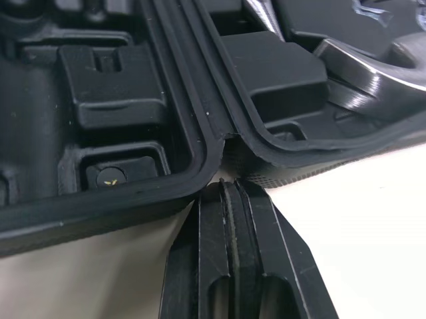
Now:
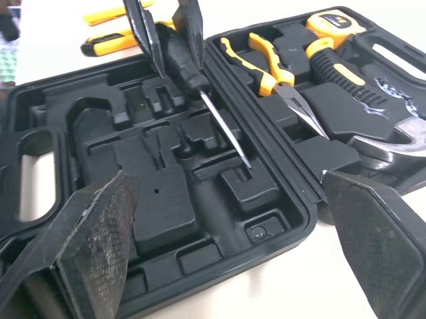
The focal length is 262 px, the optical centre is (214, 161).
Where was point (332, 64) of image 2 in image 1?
out of view
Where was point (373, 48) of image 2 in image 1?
out of view
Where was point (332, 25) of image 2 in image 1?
out of view
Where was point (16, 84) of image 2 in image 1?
out of view
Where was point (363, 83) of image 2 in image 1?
out of view
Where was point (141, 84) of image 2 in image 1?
out of view
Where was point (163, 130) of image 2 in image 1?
out of view
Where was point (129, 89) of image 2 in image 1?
out of view
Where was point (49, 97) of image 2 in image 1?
out of view
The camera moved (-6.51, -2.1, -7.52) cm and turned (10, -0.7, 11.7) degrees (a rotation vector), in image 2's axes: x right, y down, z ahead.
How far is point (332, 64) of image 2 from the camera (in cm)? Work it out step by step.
In image 1: out of view, so can't triangulate
Depth by eye: about 24.5 cm
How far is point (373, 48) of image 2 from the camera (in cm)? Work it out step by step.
In image 1: out of view, so can't triangulate
Depth by eye: about 27.0 cm
